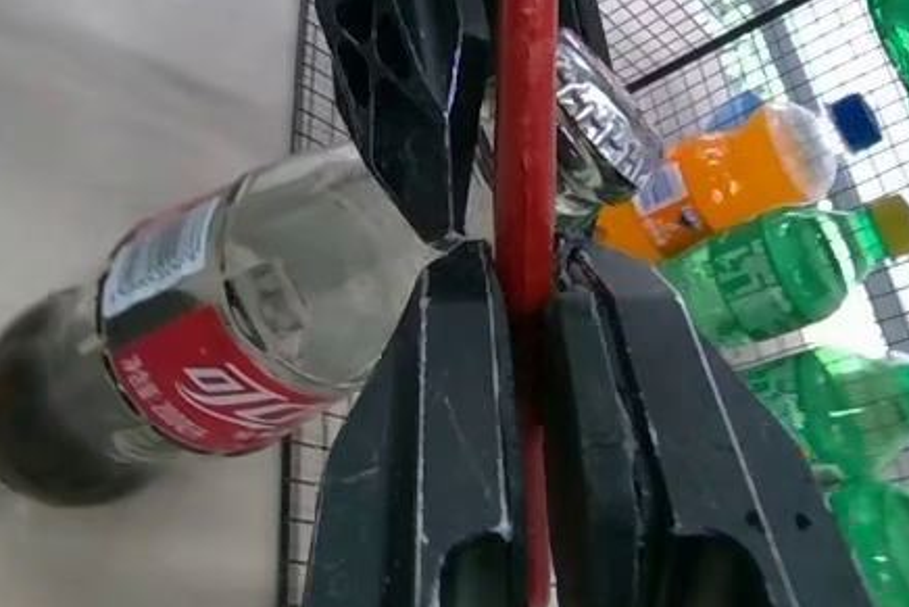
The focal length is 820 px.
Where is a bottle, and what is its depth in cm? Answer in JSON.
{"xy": [770, 276], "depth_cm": 38.1}
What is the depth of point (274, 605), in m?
0.241
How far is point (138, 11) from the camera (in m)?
0.300
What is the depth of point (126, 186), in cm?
26.5
